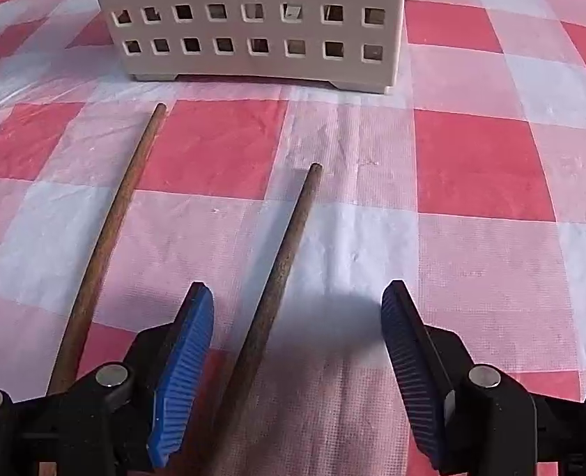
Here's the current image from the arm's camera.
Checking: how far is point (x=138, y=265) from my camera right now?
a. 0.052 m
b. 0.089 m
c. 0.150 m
c. 0.150 m
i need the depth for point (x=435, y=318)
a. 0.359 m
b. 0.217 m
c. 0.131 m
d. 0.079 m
c. 0.131 m
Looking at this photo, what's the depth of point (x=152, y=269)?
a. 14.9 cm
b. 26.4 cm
a. 14.9 cm
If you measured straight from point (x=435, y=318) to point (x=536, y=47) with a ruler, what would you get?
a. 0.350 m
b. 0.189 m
b. 0.189 m
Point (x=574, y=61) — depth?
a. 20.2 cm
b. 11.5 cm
a. 20.2 cm
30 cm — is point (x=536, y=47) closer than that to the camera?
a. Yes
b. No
a. Yes
